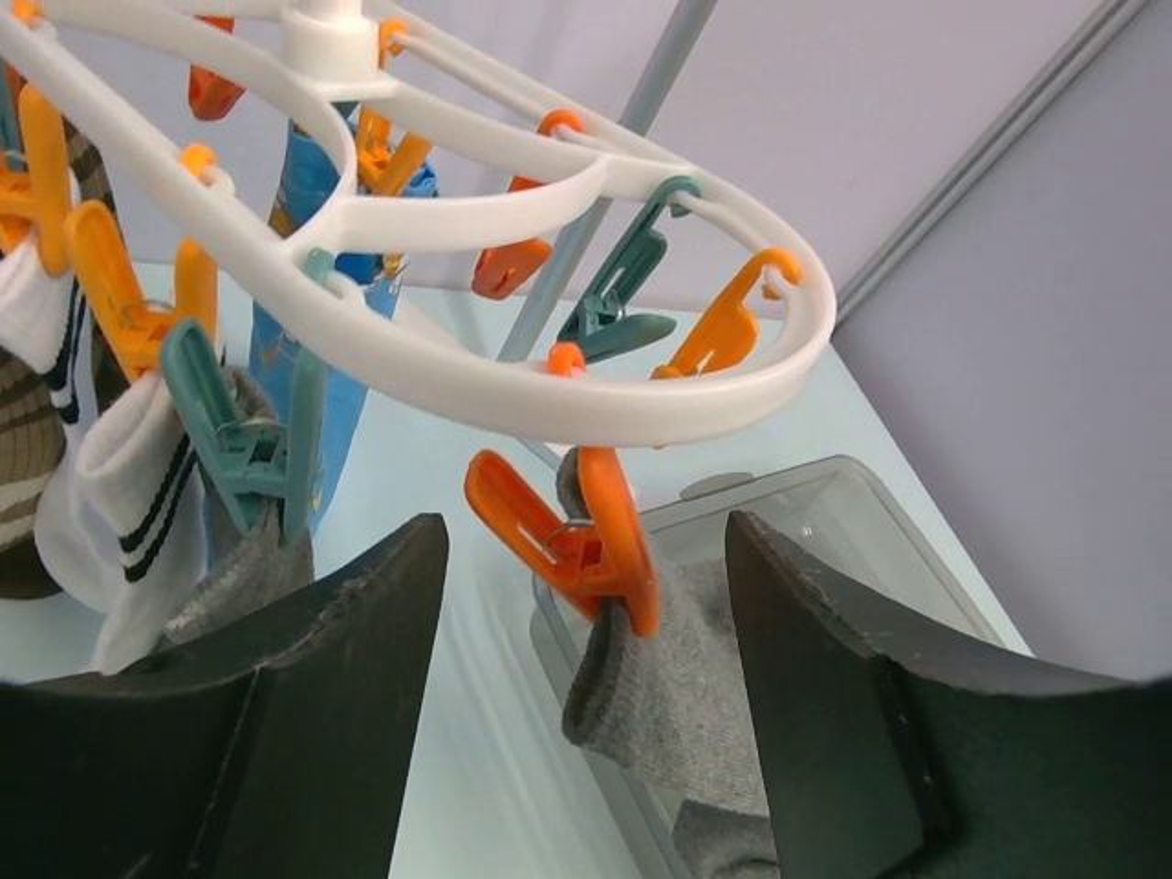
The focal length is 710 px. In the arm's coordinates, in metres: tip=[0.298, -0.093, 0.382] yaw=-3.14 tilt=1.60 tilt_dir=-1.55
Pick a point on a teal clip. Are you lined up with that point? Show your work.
Teal clip: at (599, 325)
Where the gripper would land if lowered vertically: (578, 531)
Offset right in the picture ≈ 0.012 m
Offset up in the picture ≈ 0.088 m
Picture right, in the arm's axes = (cos(yaw), sin(yaw)) = (cos(-3.14), sin(-3.14)) = (-1.000, -0.002)
Picture up, in the arm's axes = (-sin(yaw), cos(yaw)) = (0.002, -1.000)
Move = offset right * picture right + offset up * picture up = 0.012 * (-1.000, -0.002) + 0.088 * (0.002, -1.000) = (-0.012, -0.088) m
Goal = tip + move = (0.298, -0.093) + (-0.012, -0.088) = (0.286, -0.181) m
Length of the move = sqrt((-0.012)^2 + (-0.088)^2) = 0.089 m
Lined up (within 0.02 m)? 0.089 >= 0.02, so no
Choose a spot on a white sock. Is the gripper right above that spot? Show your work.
White sock: at (136, 462)
Where the gripper would land if lowered vertically: (578, 531)
Offset right in the picture ≈ -0.082 m
Offset up in the picture ≈ -0.005 m, ignoring height (the point only appears above the landing spot because of the viewpoint)
Picture right, in the arm's axes = (cos(yaw), sin(yaw)) = (cos(-3.14), sin(-3.14)) = (-1.000, -0.002)
Picture up, in the arm's axes = (-sin(yaw), cos(yaw)) = (0.002, -1.000)
Move = offset right * picture right + offset up * picture up = -0.082 * (-1.000, -0.002) + (-0.005) * (0.002, -1.000) = (0.082, 0.005) m
Goal = tip + move = (0.298, -0.093) + (0.082, 0.005) = (0.380, -0.088) m
Length of the move = sqrt(0.082^2 + 0.005^2) = 0.082 m
Lined up (within 0.02 m)? 0.082 >= 0.02, so no
